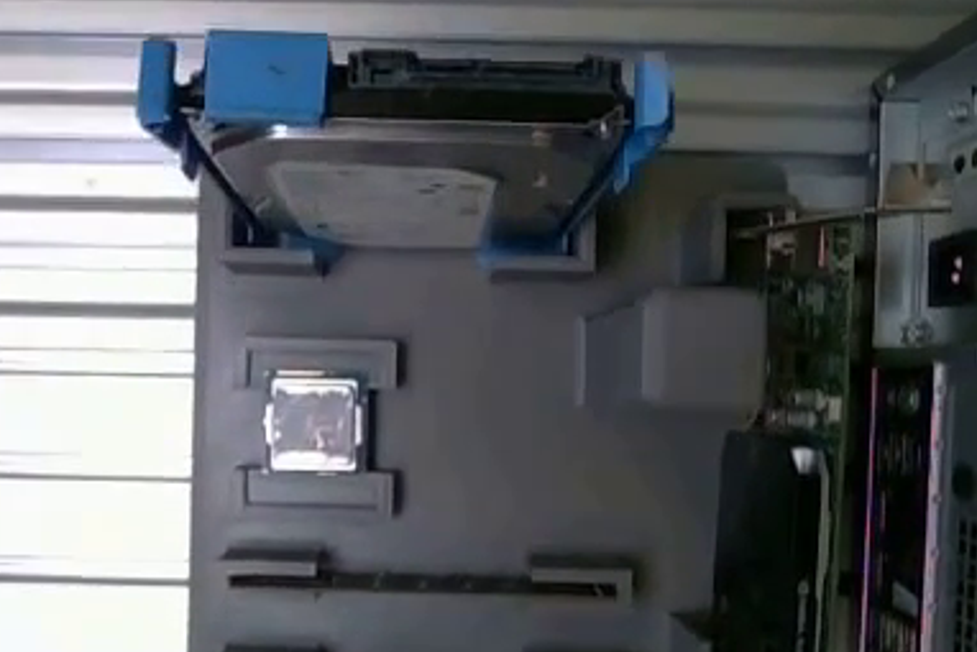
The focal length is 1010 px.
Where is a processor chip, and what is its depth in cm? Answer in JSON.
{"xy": [315, 412], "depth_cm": 35.8}
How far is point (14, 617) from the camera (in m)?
0.380
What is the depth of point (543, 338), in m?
0.369
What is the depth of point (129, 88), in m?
0.378
